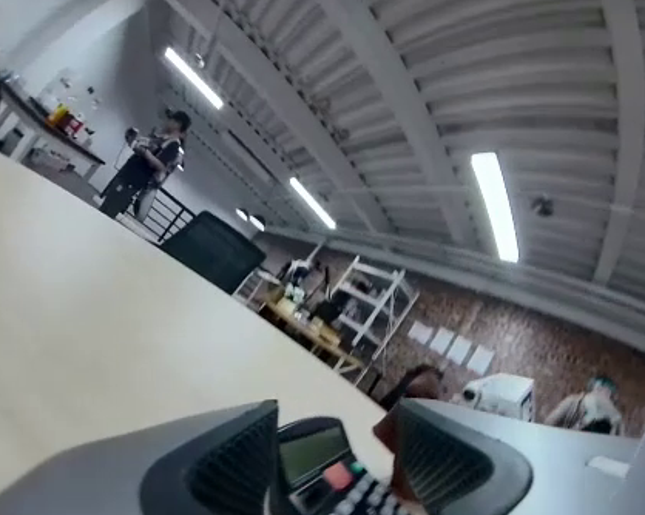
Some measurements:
depth from camera for the spot at pixel (213, 185)
=> 5.04 m
Which one is more in the foreground, the spot at pixel (523, 269) or the spot at pixel (451, 287)?
=> the spot at pixel (523, 269)
How far away from the viewer does the spot at pixel (401, 242) sit?
=> 3.85 m
Give me the range from the camera to the spot at pixel (258, 332).
=> 0.54 m
need distance the spot at pixel (523, 269) to the spot at pixel (213, 185)
=> 5.89 m
Quick one: the spot at pixel (463, 312) nearer the lens than the spot at pixel (162, 366)? True or false?
=> false
Give an estimate of the distance between the spot at pixel (401, 242) and the spot at pixel (162, 366).
=> 3.98 m
